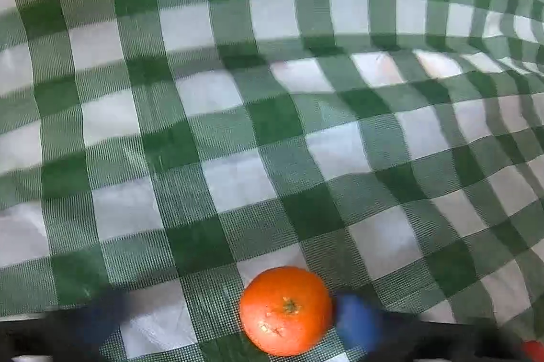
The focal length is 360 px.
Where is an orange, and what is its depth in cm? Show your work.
Pixel: (286, 306)
Edges: (239, 311), (332, 311)
Apparent size = 332 - 239 = 93 px
Actual size: about 3.6 cm
Distance = focal length * actual size / apparent size = 360 * 3.6 / 93 = 13.9 cm
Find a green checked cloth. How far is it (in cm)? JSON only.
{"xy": [171, 94], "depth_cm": 19.6}
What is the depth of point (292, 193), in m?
0.180
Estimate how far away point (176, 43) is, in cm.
21.1
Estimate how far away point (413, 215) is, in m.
0.173
